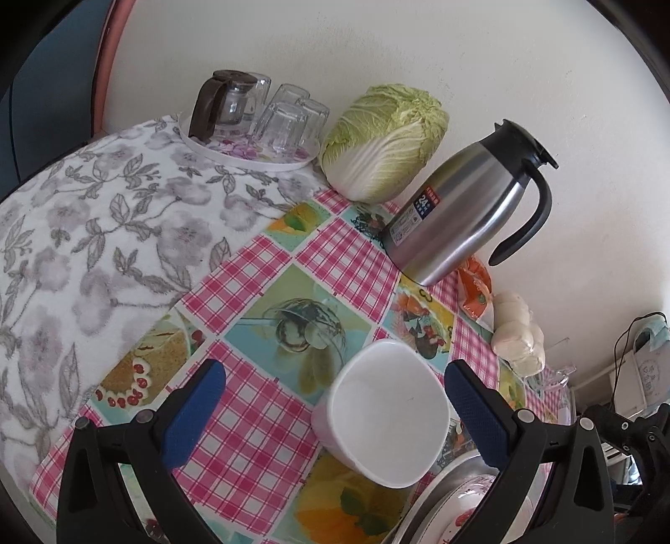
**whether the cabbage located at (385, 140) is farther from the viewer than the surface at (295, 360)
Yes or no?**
Yes

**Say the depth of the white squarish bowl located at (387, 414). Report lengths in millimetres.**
Approximately 224 millimetres.

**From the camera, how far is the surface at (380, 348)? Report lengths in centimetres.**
It's 19.7 centimetres away.

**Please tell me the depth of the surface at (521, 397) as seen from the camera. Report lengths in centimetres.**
It's about 35.5 centimetres away.

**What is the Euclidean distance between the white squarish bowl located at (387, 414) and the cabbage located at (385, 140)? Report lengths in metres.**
roughly 0.321 metres

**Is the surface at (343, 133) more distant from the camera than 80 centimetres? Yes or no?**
No

